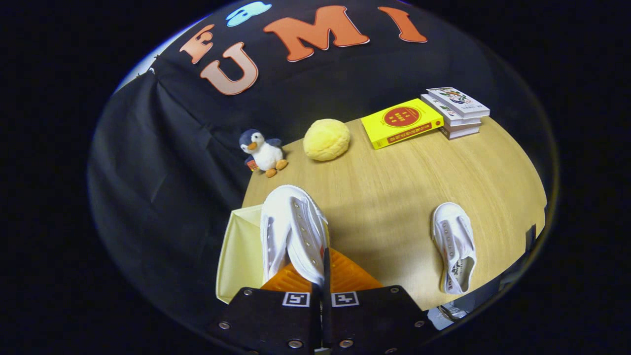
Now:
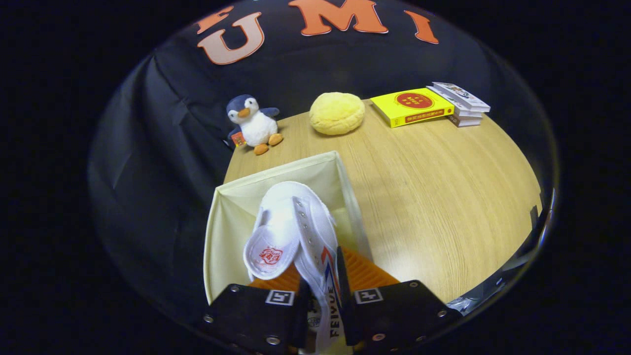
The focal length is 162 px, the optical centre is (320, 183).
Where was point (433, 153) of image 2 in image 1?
[409, 174]
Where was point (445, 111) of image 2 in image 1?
[433, 124]
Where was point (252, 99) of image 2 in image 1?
[257, 134]
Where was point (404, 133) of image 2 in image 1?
[387, 154]
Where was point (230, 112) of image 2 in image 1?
[242, 146]
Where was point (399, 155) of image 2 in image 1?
[375, 178]
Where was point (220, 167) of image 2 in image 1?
[245, 182]
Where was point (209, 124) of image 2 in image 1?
[232, 147]
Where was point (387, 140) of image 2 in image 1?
[368, 163]
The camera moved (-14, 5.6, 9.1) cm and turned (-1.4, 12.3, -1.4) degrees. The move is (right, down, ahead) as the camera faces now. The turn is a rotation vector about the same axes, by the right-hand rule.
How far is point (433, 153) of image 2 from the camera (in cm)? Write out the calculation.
Same point in image 1: (409, 174)
Lens distortion: too large to triangulate
Depth by eye ≈ 34.0 cm
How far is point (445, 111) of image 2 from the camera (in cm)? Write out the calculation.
Same point in image 1: (433, 124)
Lens distortion: too large to triangulate
Depth by eye ≈ 35.6 cm
